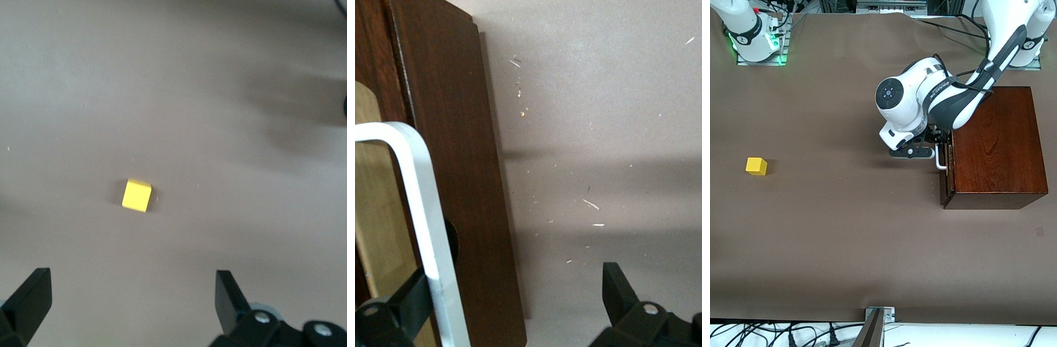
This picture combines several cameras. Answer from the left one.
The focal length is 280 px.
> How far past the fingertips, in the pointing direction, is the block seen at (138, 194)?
39.5 cm
